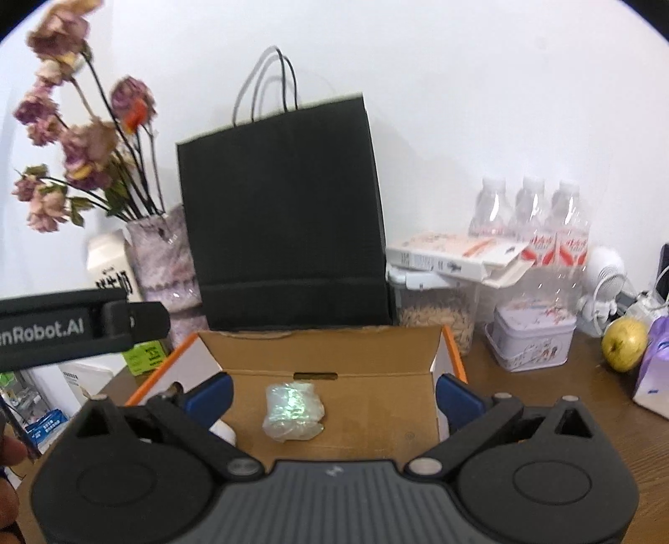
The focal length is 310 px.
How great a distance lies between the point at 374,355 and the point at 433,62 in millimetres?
401

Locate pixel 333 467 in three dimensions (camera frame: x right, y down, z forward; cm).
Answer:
(0.0, 3.3, 5.6)

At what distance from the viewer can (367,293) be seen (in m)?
0.354

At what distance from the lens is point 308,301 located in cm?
37.6

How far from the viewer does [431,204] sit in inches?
16.03

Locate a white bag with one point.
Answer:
(224, 431)

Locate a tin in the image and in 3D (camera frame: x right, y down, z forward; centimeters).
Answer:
(531, 339), at (23.4, 4.5, 31.6)

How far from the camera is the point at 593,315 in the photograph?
1.149ft

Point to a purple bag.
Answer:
[657, 368]

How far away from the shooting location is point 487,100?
1.058ft

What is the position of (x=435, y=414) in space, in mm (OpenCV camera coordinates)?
(106, 120, 304)

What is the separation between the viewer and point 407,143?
0.377 metres

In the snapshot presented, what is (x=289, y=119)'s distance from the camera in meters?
0.290

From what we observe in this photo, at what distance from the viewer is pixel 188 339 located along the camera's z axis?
380 millimetres

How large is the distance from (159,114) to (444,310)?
1.820 feet

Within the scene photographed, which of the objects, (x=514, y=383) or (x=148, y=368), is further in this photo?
(x=148, y=368)

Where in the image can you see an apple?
(625, 343)

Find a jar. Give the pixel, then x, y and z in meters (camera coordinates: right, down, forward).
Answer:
[439,310], at (0.126, 0.010, 0.362)

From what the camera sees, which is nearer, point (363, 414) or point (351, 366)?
point (363, 414)

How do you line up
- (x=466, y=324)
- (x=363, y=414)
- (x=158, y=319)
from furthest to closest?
(x=466, y=324)
(x=363, y=414)
(x=158, y=319)

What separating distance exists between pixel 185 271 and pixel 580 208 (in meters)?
0.578

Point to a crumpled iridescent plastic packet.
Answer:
[293,412]

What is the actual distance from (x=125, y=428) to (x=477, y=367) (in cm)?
38.2
